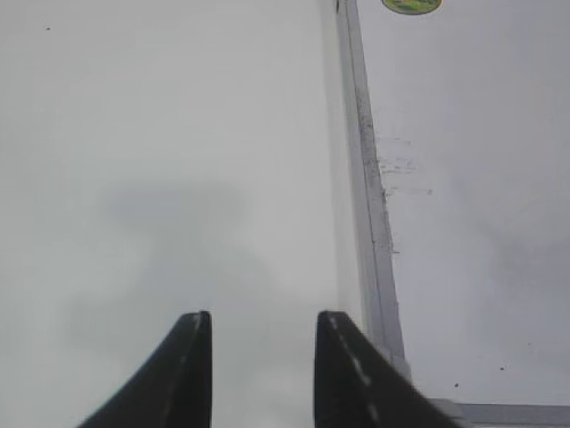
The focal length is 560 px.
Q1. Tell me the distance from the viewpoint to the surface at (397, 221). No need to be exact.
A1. 39 centimetres.

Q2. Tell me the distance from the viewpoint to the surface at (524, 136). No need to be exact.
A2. 44 centimetres.

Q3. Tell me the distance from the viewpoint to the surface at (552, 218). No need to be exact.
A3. 39 centimetres.

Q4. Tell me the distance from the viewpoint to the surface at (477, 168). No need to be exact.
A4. 42 centimetres.

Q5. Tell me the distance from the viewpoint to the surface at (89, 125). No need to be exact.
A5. 46 centimetres.

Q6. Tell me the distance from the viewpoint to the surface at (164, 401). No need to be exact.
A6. 8 centimetres.

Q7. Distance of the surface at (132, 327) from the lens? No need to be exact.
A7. 34 centimetres.

